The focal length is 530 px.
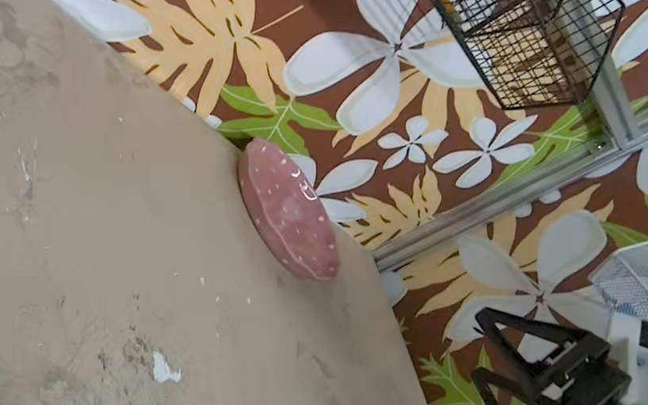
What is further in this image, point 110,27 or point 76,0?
point 110,27

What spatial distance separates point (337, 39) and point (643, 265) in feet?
1.437

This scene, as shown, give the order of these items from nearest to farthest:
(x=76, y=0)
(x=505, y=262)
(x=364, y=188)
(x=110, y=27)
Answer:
(x=76, y=0), (x=110, y=27), (x=364, y=188), (x=505, y=262)

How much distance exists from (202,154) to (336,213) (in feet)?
1.222

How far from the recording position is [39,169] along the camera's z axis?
35.5 centimetres

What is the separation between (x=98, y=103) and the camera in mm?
465

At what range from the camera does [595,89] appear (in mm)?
832

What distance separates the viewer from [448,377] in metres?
0.935

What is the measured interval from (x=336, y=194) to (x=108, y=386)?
606 mm

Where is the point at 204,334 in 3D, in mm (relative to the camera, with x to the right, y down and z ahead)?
(-101, 104, 448)

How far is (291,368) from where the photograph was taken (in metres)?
0.554

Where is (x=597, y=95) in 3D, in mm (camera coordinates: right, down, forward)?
(338, -135, 840)

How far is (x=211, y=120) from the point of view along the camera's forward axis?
2.326 feet

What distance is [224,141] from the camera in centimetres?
67.7

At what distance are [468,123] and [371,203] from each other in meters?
0.184

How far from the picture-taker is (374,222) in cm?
98.2

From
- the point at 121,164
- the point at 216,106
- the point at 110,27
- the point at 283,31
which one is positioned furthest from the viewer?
the point at 216,106

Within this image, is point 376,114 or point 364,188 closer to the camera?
point 376,114

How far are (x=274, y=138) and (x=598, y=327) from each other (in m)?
0.493

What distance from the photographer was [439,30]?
2.329 ft

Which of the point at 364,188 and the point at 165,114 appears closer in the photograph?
the point at 165,114

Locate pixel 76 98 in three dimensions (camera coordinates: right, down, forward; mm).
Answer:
(-219, -87, 436)

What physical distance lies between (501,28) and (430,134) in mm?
193
